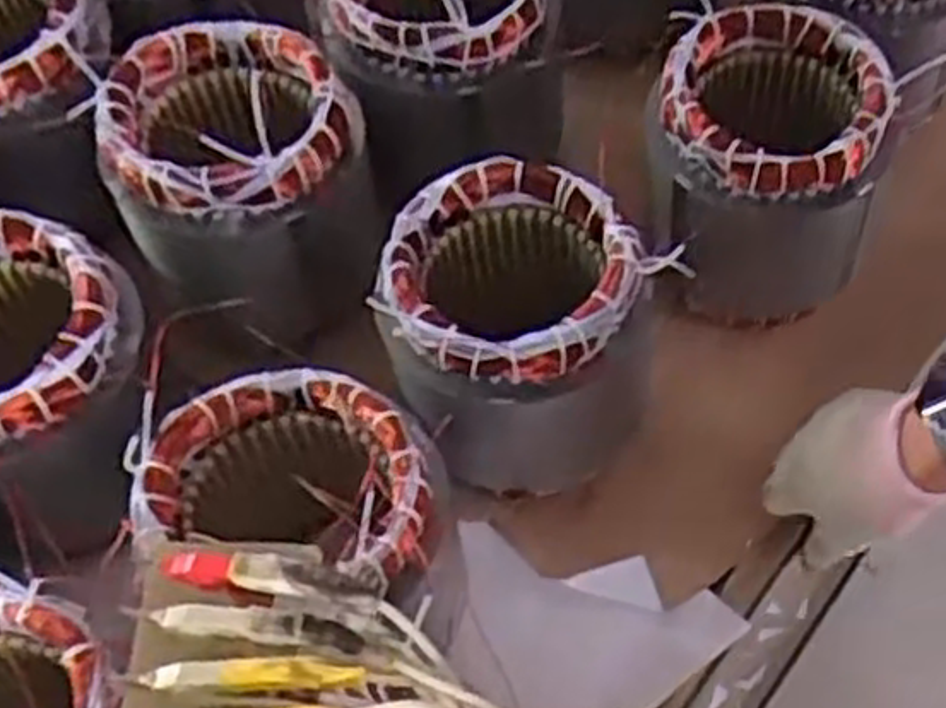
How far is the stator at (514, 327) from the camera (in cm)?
72.5
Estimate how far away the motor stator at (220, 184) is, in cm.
76.2
